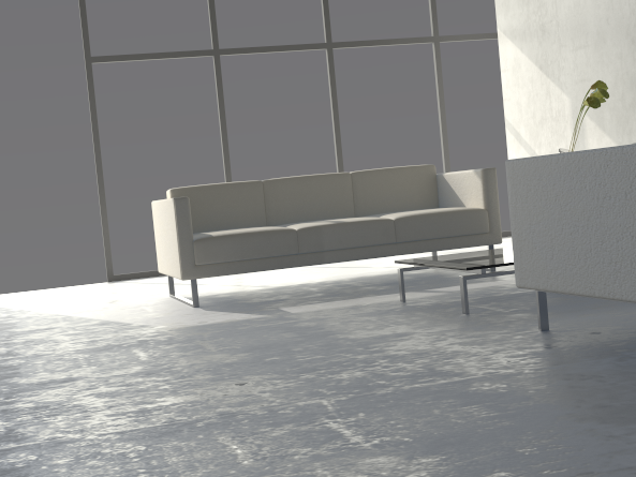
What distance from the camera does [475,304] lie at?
13.6 feet

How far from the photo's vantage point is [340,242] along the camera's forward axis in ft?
17.2

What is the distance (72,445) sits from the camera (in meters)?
2.23

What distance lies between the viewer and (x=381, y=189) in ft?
19.5

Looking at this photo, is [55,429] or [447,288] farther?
[447,288]

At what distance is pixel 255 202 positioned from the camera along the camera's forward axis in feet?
18.7

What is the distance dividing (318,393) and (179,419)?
0.40 metres

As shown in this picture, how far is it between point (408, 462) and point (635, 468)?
0.41 m

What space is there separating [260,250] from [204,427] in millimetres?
2807

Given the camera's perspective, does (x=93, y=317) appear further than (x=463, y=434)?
Yes

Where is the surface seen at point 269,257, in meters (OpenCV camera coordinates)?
(-0.26, 0.10, 5.14)

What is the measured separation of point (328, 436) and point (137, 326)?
8.02 feet

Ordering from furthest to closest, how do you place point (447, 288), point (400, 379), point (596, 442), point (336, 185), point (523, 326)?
point (336, 185), point (447, 288), point (523, 326), point (400, 379), point (596, 442)

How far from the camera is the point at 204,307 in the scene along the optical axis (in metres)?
5.00

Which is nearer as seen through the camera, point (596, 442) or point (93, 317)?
point (596, 442)

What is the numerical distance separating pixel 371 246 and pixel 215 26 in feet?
10.1

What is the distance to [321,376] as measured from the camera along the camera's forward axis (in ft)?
9.30

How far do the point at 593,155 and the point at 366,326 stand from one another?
4.21 ft

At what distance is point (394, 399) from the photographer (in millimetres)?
2460

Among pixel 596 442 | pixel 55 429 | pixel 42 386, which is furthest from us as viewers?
pixel 42 386

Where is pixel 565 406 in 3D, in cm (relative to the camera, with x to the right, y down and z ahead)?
(57, 39, 225)

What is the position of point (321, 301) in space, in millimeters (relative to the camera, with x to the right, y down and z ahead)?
(14, 317, 4778)

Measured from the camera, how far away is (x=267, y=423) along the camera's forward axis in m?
2.30
